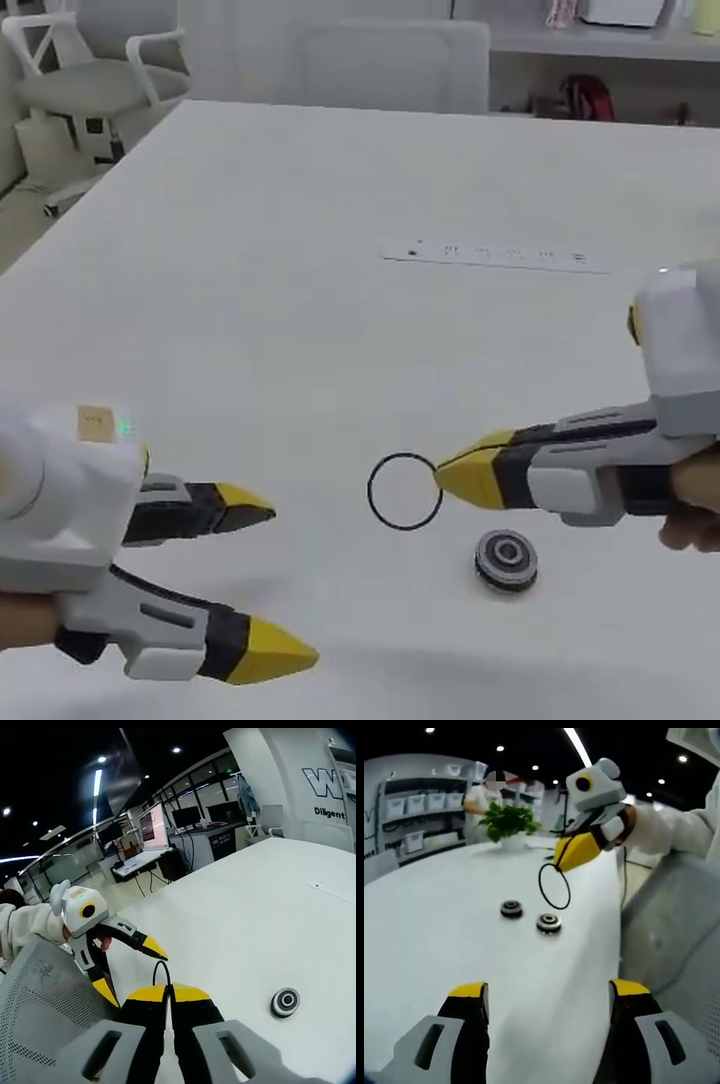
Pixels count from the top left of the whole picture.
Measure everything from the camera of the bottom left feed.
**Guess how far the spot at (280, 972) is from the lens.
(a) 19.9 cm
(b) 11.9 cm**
(a)

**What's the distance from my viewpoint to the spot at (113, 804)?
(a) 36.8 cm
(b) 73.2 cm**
(b)

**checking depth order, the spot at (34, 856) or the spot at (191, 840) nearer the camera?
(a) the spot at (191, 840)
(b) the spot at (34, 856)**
(a)

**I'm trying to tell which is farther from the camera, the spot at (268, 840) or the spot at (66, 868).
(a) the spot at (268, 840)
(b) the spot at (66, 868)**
(b)

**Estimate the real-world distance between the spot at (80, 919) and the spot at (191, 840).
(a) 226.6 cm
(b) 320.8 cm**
(a)

